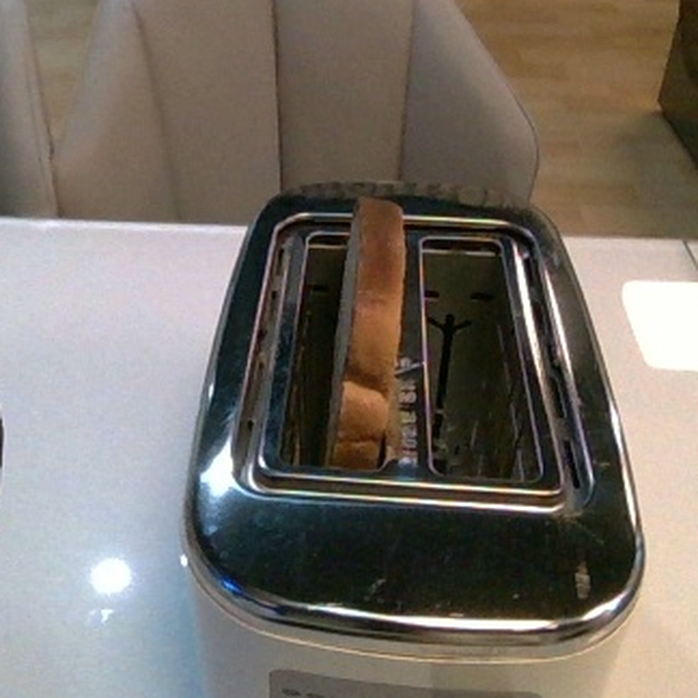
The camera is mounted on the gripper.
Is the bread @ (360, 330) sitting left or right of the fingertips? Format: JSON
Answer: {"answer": "right"}
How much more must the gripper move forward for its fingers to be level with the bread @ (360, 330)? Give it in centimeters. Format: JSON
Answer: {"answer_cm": 17.3}
